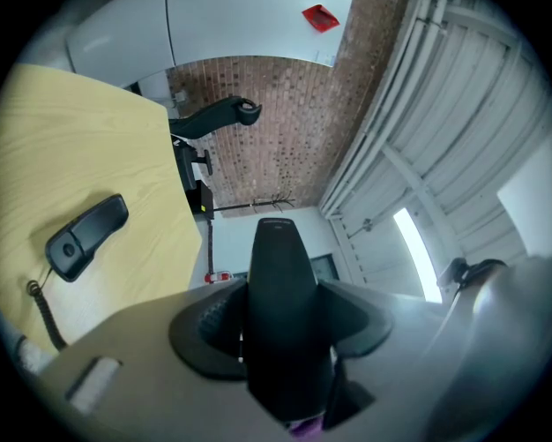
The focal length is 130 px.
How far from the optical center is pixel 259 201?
97.07 inches

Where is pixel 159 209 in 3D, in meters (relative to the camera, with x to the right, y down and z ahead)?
(-0.341, -0.031, 0.318)

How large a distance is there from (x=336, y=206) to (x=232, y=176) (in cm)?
184.9

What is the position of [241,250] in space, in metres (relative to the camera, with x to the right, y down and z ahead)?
(-0.674, 0.582, 2.512)

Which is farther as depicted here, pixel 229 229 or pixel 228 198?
pixel 229 229

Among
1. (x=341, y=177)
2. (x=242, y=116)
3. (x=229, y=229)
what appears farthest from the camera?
(x=229, y=229)

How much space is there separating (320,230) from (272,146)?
2.05m

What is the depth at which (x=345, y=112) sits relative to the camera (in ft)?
3.79

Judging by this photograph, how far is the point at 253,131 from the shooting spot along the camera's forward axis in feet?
4.11

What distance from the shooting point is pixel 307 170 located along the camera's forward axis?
1.97 m

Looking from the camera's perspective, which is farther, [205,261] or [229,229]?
[229,229]

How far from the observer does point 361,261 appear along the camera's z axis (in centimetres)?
229.2

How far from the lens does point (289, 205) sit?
110.64 inches

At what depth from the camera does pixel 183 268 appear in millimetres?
402

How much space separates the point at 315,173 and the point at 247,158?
111.6 centimetres

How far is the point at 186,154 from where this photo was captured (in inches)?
23.21

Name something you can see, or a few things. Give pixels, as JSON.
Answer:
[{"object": "dark cord", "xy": [44, 313]}]

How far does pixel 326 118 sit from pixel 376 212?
153.4cm
